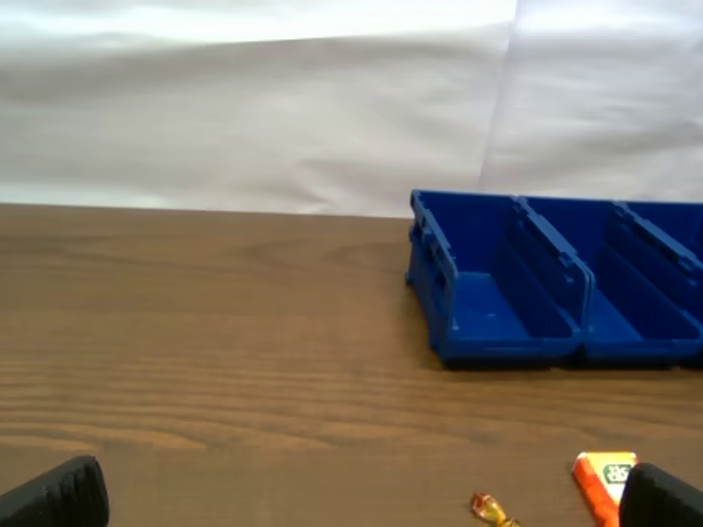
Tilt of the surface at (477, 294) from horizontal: 1°
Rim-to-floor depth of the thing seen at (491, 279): 7.8 centimetres
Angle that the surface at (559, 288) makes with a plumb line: 5°
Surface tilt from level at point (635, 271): 88°
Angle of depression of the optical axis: 28°
